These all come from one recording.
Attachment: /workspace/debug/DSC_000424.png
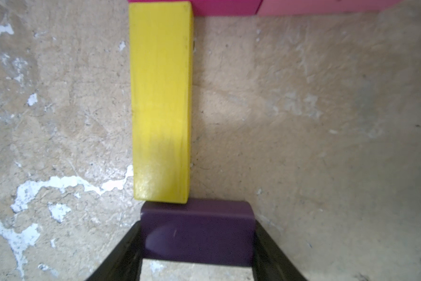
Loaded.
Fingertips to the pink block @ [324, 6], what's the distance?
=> Roughly 0.124 meters.
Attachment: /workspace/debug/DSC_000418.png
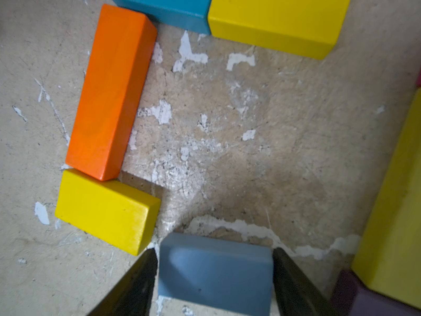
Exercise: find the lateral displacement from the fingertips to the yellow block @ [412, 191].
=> About 0.085 meters to the right, I think.
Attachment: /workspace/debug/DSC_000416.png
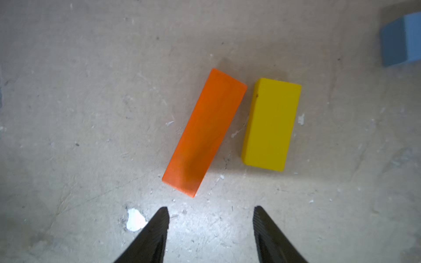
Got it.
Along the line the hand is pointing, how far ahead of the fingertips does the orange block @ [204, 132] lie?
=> Close to 0.036 meters.
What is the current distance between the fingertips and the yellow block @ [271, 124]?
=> 0.072 meters from the fingertips.
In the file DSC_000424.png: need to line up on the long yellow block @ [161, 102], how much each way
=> 0.017 meters to the left and 0.068 meters up in the gripper's own frame.
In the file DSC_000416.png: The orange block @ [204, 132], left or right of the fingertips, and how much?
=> About 0.004 meters to the left.
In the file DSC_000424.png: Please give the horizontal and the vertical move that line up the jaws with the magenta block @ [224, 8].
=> That's 0.013 meters to the right and 0.105 meters up.
